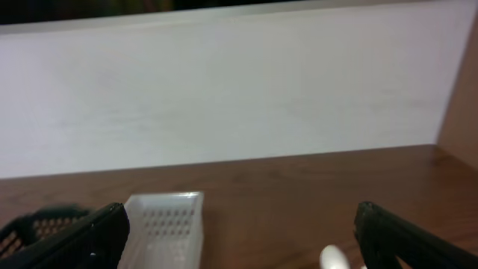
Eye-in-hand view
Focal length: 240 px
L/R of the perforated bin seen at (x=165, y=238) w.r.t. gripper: Left.
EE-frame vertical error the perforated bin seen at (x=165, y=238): Down: 266 millimetres.
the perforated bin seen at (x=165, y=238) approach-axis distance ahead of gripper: 230 millimetres.
